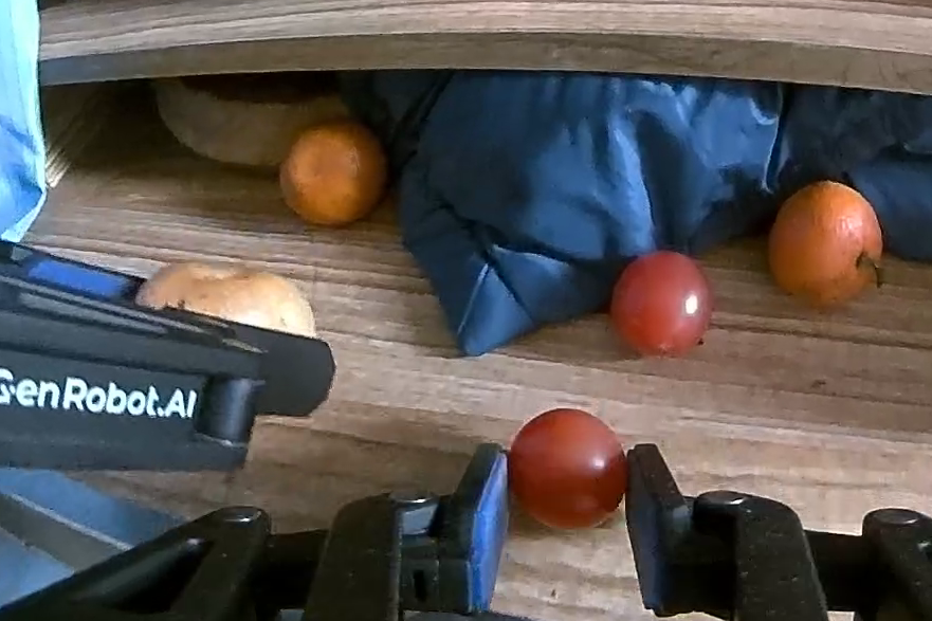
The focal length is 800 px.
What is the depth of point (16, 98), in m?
0.217
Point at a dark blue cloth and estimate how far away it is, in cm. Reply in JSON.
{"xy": [531, 183], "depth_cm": 19.2}
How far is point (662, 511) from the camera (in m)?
0.106
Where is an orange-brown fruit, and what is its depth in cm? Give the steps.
Position in the image: (824, 240)
Opposite edges: (825, 181), (825, 307)
Size in the image = 307 - 181 = 126 px
Physical size ≈ 3.0 cm
Depth = focal length × physical size / size in the image = 800 × 3.0 / 126 = 19.0 cm
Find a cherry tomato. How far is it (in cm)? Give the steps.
Position in the image: (566, 455)
Opposite edges: (567, 408), (567, 528)
Size in the image = 528 - 408 = 120 px
Physical size ≈ 2.2 cm
Depth = focal length × physical size / size in the image = 800 × 2.2 / 120 = 14.7 cm
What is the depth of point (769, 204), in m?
0.200
